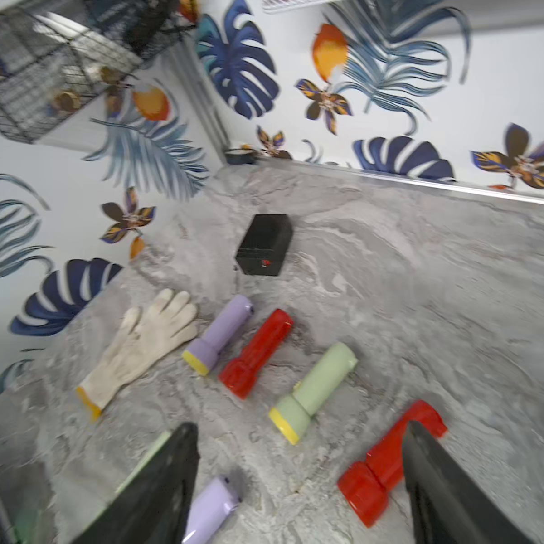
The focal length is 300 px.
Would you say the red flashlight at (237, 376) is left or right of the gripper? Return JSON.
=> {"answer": "left"}
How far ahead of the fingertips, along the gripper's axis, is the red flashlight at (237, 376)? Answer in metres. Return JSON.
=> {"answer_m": 0.230}
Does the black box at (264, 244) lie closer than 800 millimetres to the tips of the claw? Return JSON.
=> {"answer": true}
